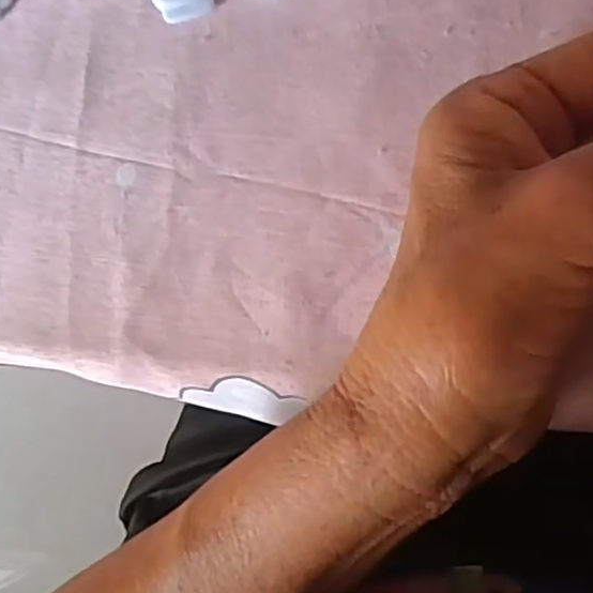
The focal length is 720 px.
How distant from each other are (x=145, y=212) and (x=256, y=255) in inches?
1.70

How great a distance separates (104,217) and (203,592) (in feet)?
0.447

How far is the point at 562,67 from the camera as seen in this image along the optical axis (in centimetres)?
17.6

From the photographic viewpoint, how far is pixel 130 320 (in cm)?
26.1

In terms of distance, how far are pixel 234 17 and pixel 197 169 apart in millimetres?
53

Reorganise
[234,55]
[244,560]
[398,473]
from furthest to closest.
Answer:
[234,55], [244,560], [398,473]

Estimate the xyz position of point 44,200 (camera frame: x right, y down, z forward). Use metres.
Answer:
(-0.088, -0.034, 0.271)

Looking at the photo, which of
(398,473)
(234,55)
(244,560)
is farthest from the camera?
(234,55)

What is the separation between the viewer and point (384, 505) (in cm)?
16.4

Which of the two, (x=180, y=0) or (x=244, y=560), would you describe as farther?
(x=180, y=0)

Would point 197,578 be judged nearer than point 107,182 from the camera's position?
Yes

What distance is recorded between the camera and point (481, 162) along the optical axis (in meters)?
0.165

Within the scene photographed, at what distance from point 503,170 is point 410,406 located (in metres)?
0.059

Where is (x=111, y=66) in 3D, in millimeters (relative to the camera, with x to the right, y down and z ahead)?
(-63, -80, 264)

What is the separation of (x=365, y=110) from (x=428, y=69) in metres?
0.024

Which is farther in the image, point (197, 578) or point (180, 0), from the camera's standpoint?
point (180, 0)

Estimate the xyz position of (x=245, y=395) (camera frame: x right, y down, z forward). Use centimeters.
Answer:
(-1.7, 3.6, 26.3)

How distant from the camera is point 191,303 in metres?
0.257

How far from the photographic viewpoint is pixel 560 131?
0.578 ft

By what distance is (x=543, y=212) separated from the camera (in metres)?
0.144

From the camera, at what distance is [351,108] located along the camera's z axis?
0.238 metres

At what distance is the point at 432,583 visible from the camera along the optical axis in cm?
22.0
